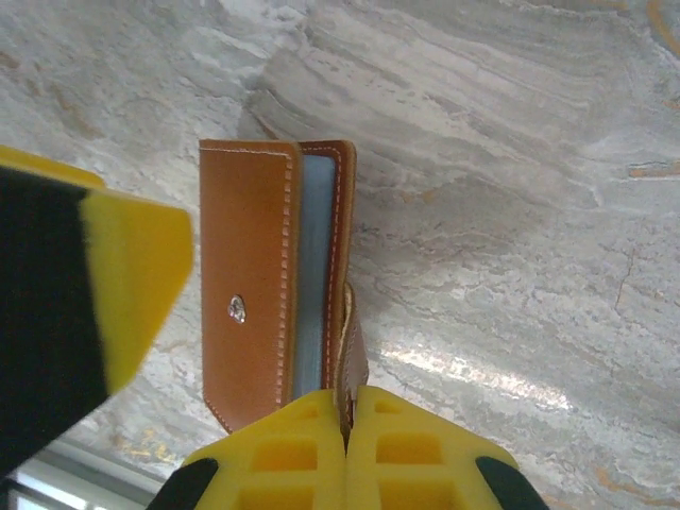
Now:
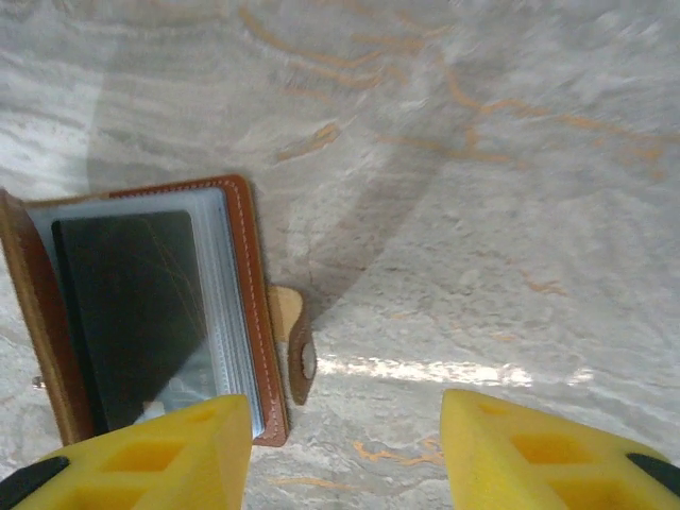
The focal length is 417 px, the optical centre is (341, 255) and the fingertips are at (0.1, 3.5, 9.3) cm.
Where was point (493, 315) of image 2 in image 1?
out of view
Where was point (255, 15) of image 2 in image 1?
[665, 15]
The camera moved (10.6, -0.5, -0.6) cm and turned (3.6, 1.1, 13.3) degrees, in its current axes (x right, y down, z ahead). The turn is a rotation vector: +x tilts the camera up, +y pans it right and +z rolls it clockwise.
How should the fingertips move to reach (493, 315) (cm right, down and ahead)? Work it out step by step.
Same point in image 1: out of view, so can't triangulate
Depth ≈ 13.8 cm
Right of the camera = (x - centre x) · depth / focal length = (493 - 341) · 13.8 / 417 = 5.0 cm
Down from the camera = (y - centre y) · depth / focal length = (315 - 255) · 13.8 / 417 = 2.0 cm
Offset = (right, down, depth) - fingertips = (5.0, 2.0, 13.8) - (0.1, 3.5, 9.3) = (4.9, -1.5, 4.5) cm
Would the fingertips close on that exact spot? no
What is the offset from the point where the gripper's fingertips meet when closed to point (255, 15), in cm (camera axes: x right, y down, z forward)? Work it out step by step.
Same point in image 1: (665, 15)
Lens distortion: small
With the camera's turn undone = (665, 15) rotated by (-3.6, -1.1, -13.3) degrees = (583, -11)
Shift in x = 583 - 255 = 328 px
Pixels from centre = 583 - 341 = 242 px
Depth = (focal length · move right - pixels from centre · move ahead) / shift = (417 · 10.6 - 242 · (-0.6)) / 328 = (4420.2 - (-145.2)) / 328 = 4565.4 / 328 = 13.9 cm
Right of the camera = (x - centre x) · depth / focal length = (255 - 341) · 13.9 / 417 = -2.9 cm
Down from the camera = (y - centre y) · depth / focal length = (15 - 255) · 13.9 / 417 = -8.0 cm
Offset = (right, down, depth) - fingertips = (-2.9, -8.0, 13.9) - (0.1, 3.5, 9.3) = (-3.0, -11.5, 4.6) cm
Would the fingertips close on that exact spot? no
